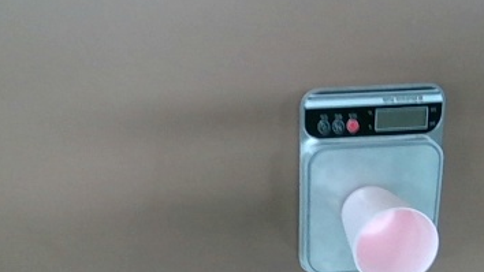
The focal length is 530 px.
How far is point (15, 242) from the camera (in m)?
0.561
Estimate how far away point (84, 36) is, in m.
0.499
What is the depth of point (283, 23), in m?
0.510
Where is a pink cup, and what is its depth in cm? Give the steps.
Position in the image: (393, 237)
Opposite edges: (342, 212), (428, 267)
Span in the image = sqrt((428 - 342)^2 + (267 - 212)^2) = 102 px
Actual span: about 9.6 cm
Distance from the camera = focal length * actual span / span in the image = 530 * 9.6 / 102 = 49.9 cm
